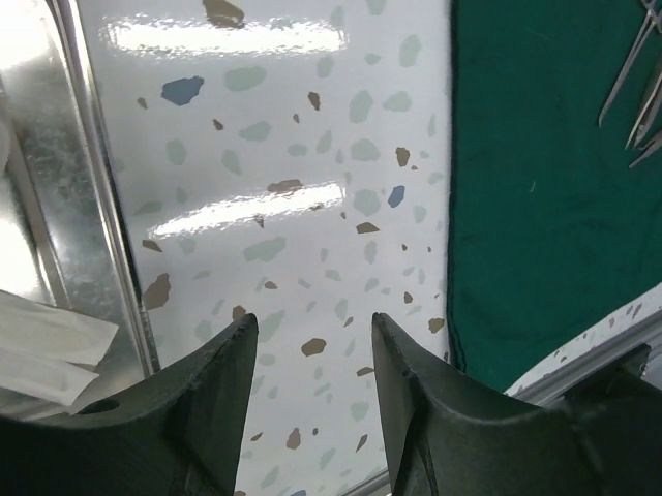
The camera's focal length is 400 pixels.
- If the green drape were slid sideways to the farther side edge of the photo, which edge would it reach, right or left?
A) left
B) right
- A
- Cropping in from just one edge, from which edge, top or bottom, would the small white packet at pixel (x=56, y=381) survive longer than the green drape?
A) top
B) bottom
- A
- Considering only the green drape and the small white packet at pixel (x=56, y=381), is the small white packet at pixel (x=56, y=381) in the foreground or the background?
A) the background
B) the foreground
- B
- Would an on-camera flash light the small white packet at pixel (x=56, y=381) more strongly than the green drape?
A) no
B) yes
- B
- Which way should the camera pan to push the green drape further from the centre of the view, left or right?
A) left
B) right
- A
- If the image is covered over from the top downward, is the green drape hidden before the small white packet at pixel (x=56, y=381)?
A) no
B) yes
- B
